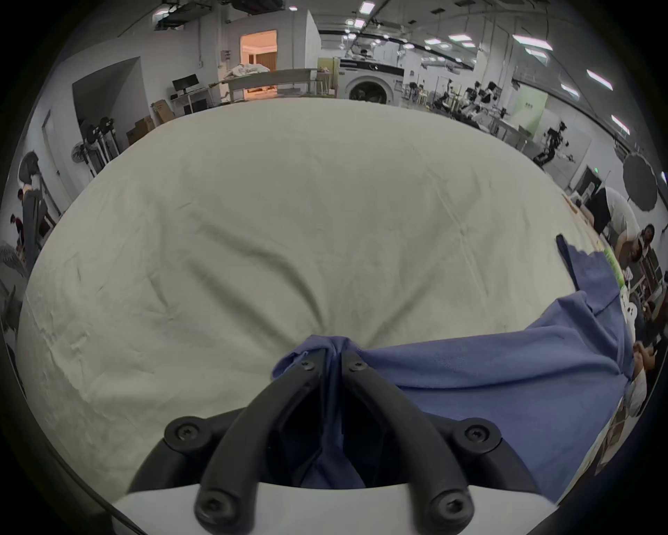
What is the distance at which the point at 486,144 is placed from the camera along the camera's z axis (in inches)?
18.64

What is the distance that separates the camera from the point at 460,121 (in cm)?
328.7

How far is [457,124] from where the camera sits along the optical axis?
60.0cm

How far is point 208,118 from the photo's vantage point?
42.3 centimetres
